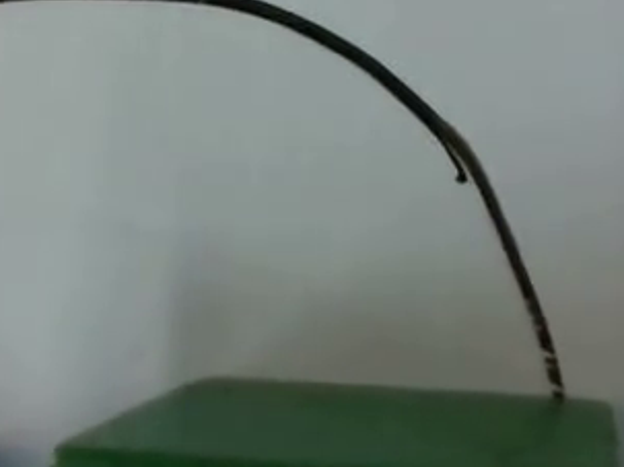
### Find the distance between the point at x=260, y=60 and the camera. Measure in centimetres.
16.3cm

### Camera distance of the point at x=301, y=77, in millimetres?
162mm

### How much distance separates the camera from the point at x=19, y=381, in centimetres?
17.0cm

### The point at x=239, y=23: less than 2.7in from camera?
no

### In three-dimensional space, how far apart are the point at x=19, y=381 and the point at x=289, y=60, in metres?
0.057m

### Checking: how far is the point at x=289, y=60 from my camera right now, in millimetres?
162mm

